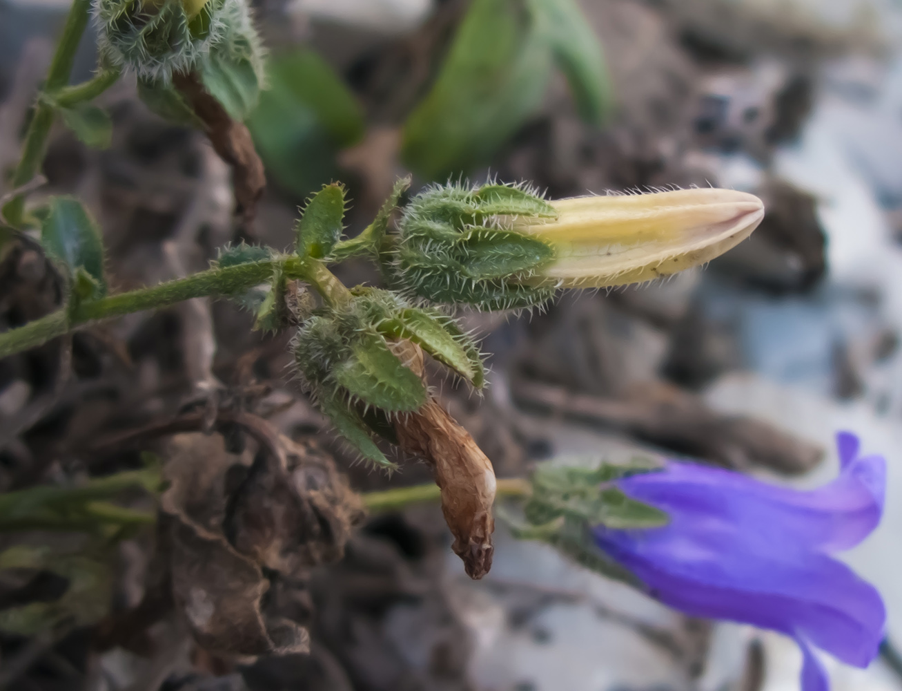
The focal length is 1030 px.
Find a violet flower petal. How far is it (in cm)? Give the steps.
Position in the image: (762, 552)
Edges: (597, 528), (876, 590)
Size in the image = sqrt((876 - 597)**2 + (590 - 528)**2) = 286 px
Physical size ~ 3.2 cm
Distance from the camera = focal length * physical size / size in the image = 1030 * 3.2 / 286 = 11.5 cm
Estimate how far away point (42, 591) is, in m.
0.119
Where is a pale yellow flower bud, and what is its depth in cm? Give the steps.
Position in the image: (641, 235)
Edges: (515, 229), (762, 215)
Size in the image = sqrt((762 - 515)**2 + (229 - 215)**2) = 247 px
Physical size ~ 2.2 cm
Distance from the camera = focal length * physical size / size in the image = 1030 * 2.2 / 247 = 9.2 cm
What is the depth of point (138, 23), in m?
0.088
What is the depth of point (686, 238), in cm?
9.1
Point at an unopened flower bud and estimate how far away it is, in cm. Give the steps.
Position in the image: (558, 241)
Edges: (396, 255), (758, 222)
Size in the image = sqrt((758 - 396)**2 + (255 - 222)**2) = 364 px
Physical size ~ 3.2 cm
Distance from the camera = focal length * physical size / size in the image = 1030 * 3.2 / 364 = 9.1 cm
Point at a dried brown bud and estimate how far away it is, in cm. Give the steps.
Position in the image: (452, 470)
Edges: (399, 341), (490, 568)
Size in the image = sqrt((490 - 399)**2 + (568 - 341)**2) = 245 px
Physical size ~ 2.0 cm
Distance from the camera = focal length * physical size / size in the image = 1030 * 2.0 / 245 = 8.4 cm
